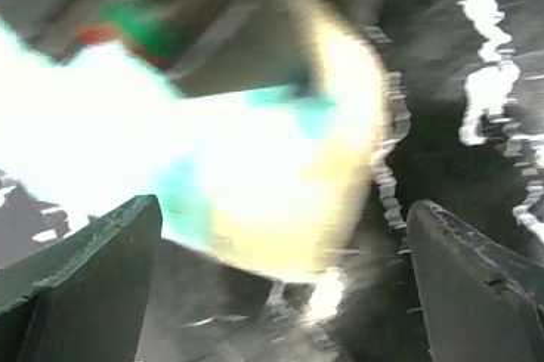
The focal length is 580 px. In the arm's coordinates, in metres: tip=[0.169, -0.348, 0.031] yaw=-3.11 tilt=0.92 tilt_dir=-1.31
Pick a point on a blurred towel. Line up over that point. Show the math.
Blurred towel: pixel (259, 183)
Spot straight below the gripper: (282, 218)
Error right in the image ~ -0.006 m
Error up in the image ~ 0.009 m
Image right, in the arm's axes = (cos(yaw), sin(yaw)) = (cos(-3.11), sin(-3.11)) = (-1.000, -0.032)
Image up, in the arm's axes = (-sin(yaw), cos(yaw)) = (0.032, -1.000)
Move = error right * image right + error up * image up = -0.006 * (-1.000, -0.032) + 0.009 * (0.032, -1.000) = (0.006, -0.009) m
New position = tip + move = (0.169, -0.348) + (0.006, -0.009) = (0.175, -0.357) m
Distance to move = sqrt(0.006**2 + (-0.009)**2) = 0.011 m
Lined up already (within 0.02 m)? 0.011 < 0.02, so yes
